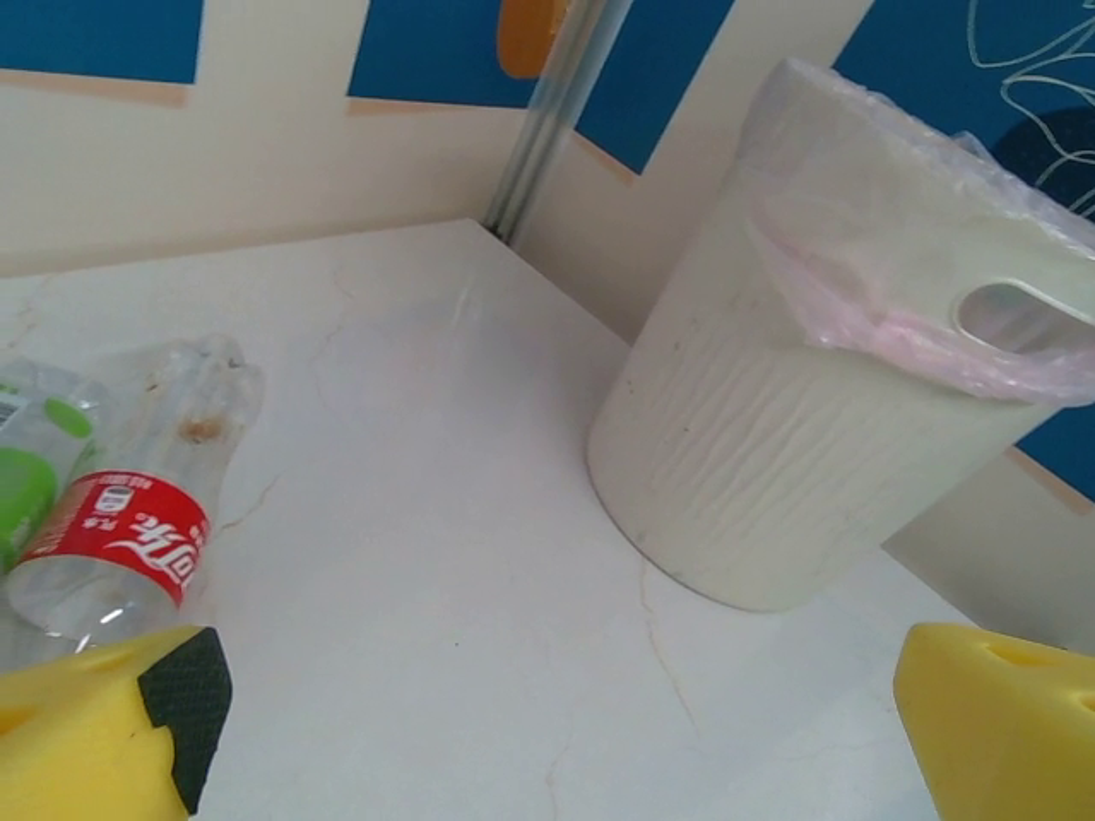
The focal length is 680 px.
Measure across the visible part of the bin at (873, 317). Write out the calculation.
Real span ~ 21.1 cm
Edge pixels: (669, 284), (1001, 449)
Span in pixels = sqrt((1001 - 669)**2 + (449 - 284)**2) = 371 px
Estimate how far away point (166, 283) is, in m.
0.47
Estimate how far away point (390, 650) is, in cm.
34.3
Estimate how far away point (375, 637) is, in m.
0.34
